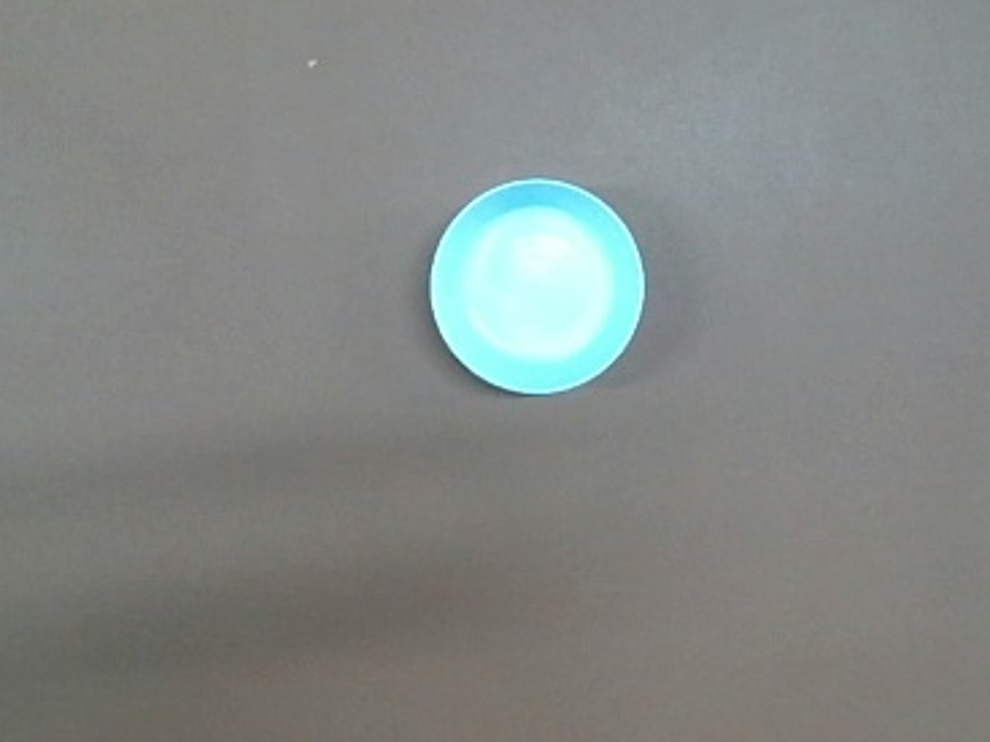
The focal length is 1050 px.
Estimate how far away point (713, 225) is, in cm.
62.4
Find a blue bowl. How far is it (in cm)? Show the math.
Position in the image: (538, 284)
Endpoints: (430, 287), (646, 287)
Size in pixels = 646 − 430 = 216 px
True size ≈ 12.4 cm
Depth = focal length × true size / size in pixels = 1050 × 12.4 / 216 = 60.3 cm
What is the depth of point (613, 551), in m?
0.655
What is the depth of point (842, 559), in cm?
65.3
